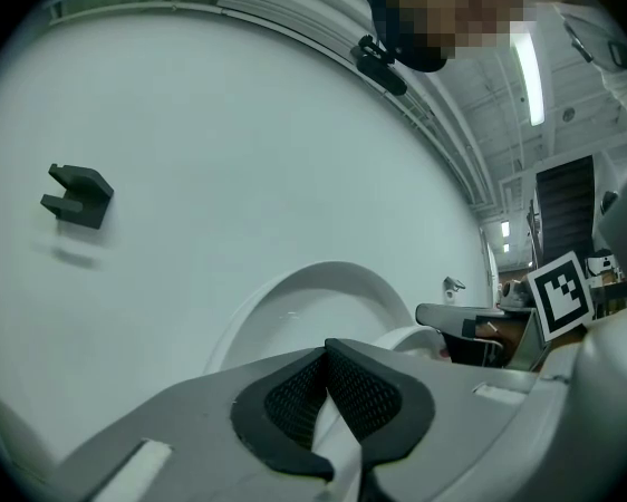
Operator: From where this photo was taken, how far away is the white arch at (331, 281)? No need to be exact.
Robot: 22 centimetres
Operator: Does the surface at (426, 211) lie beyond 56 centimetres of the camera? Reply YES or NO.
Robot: YES
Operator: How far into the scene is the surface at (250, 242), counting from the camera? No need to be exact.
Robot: 37 centimetres
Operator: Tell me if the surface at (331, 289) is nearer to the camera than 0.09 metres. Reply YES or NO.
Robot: NO
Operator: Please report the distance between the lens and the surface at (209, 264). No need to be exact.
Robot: 31 centimetres
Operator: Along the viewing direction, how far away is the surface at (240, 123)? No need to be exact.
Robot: 40 centimetres
